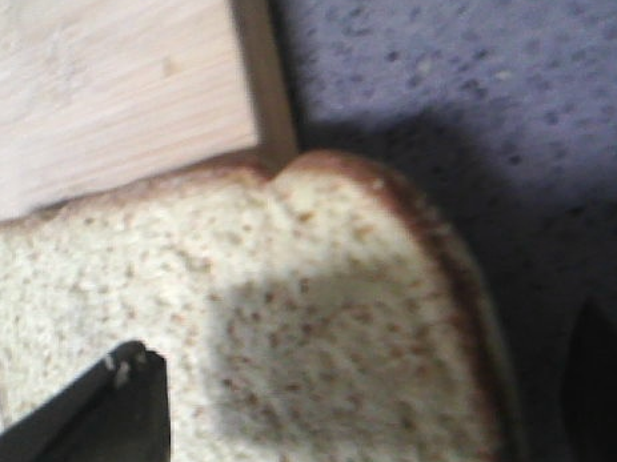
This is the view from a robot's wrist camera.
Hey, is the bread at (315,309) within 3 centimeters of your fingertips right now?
Yes.
